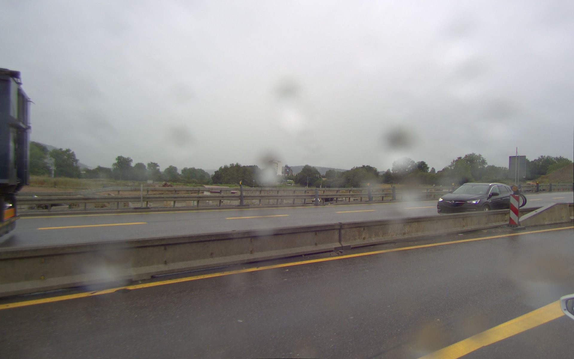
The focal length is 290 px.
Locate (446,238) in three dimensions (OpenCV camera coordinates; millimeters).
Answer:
(4199, 1454, 7866)

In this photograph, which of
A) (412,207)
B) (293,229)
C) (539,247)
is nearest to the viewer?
(293,229)

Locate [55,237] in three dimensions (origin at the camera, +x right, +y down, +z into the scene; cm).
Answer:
(-559, 130, 706)

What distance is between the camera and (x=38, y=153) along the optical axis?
21.8 feet

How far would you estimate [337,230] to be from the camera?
671cm

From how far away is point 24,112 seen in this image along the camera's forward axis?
6.52m

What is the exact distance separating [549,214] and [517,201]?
3086mm

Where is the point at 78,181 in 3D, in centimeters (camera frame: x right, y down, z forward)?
(-5233, -7, 7312)

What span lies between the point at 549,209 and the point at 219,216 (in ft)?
44.1

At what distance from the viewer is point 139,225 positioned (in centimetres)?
924

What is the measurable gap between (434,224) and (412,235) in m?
1.05

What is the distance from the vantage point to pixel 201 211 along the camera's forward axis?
1370 cm

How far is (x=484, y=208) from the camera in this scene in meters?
10.4

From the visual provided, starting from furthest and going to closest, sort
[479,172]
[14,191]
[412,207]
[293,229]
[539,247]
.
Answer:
[412,207] → [479,172] → [539,247] → [14,191] → [293,229]

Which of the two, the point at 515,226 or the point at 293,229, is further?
the point at 515,226

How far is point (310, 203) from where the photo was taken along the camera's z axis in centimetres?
1900

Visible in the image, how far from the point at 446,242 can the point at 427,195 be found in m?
22.2

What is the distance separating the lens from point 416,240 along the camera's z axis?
25.8 ft

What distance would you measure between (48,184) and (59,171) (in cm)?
80

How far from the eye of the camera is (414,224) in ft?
27.0

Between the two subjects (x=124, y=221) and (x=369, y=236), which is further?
(x=124, y=221)

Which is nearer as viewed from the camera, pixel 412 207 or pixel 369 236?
pixel 369 236

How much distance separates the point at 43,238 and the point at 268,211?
841 cm
